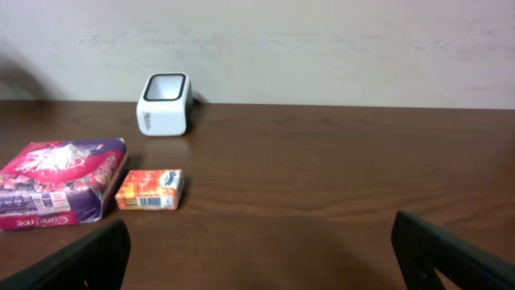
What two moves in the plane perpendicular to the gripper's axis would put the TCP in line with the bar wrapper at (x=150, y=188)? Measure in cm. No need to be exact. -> It's 13 centimetres to the left and 11 centimetres down in the gripper's frame.
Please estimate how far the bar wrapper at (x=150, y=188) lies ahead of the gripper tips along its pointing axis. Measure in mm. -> Close to 192 millimetres.
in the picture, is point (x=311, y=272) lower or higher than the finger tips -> Point (x=311, y=272) is lower in the picture.
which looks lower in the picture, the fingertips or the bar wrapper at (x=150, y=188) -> The fingertips are lower in the picture.
